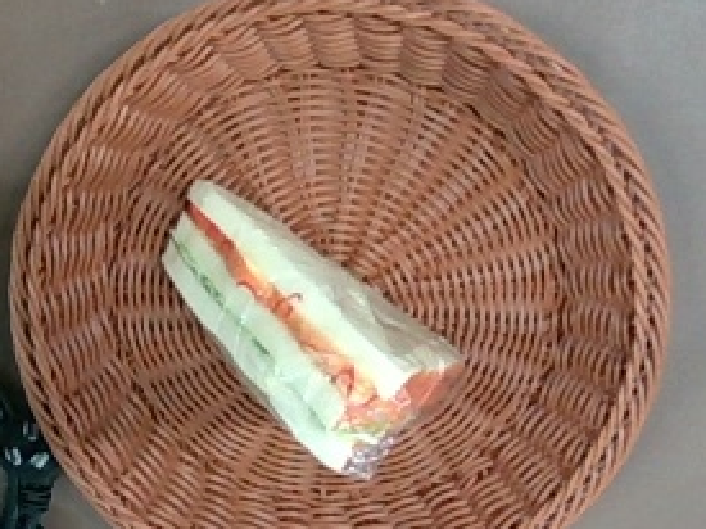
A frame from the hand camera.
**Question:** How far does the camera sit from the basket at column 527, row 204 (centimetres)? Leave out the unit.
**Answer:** 48.4

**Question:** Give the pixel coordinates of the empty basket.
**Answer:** not visible

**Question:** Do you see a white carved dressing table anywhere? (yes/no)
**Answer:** no

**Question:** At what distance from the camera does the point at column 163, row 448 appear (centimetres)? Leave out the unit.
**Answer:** 50.0

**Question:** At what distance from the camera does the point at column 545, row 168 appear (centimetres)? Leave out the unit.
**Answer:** 46.9

